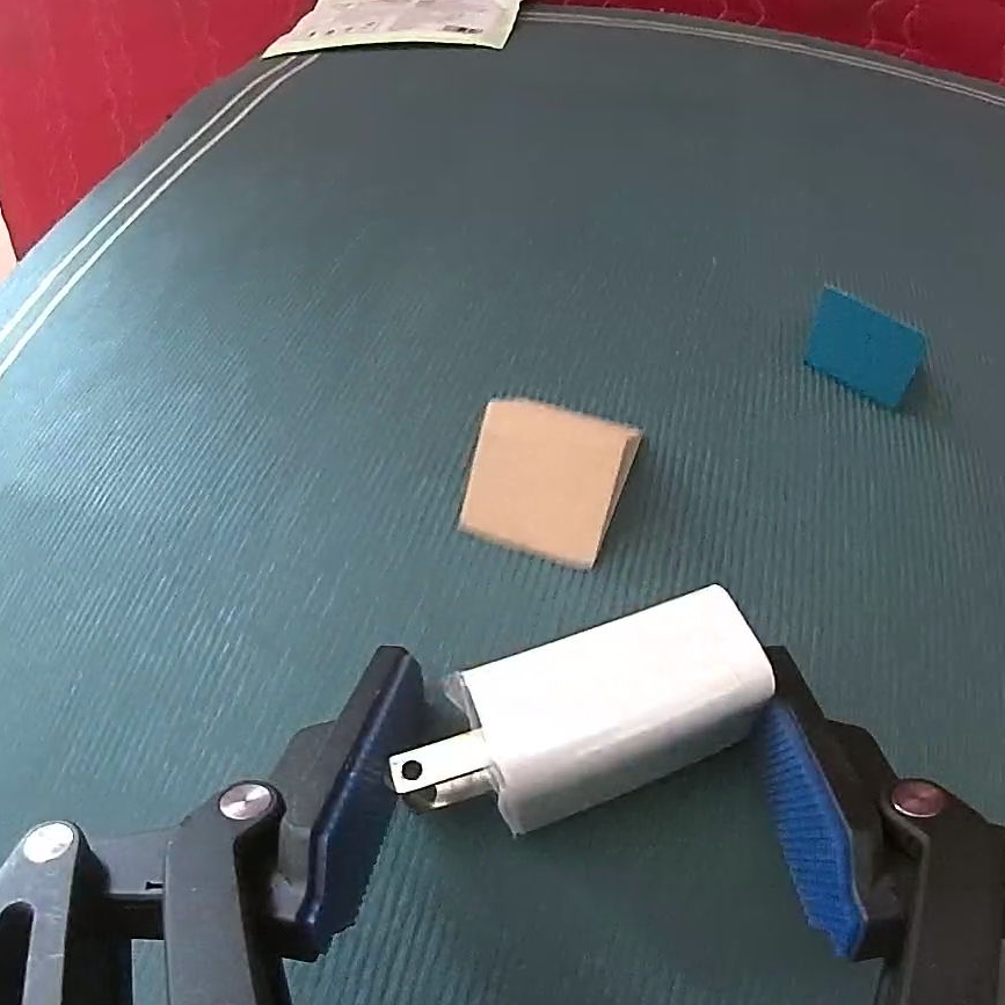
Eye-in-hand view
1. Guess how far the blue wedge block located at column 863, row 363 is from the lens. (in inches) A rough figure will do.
7 in
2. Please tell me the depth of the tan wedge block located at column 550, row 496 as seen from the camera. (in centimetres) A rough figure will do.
14 cm
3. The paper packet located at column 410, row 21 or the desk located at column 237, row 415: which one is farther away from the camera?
The paper packet
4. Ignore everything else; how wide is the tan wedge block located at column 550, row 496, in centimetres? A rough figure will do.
3 cm
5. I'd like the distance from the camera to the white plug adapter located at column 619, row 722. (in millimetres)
90 mm
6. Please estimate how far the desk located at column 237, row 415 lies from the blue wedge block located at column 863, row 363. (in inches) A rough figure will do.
6 in
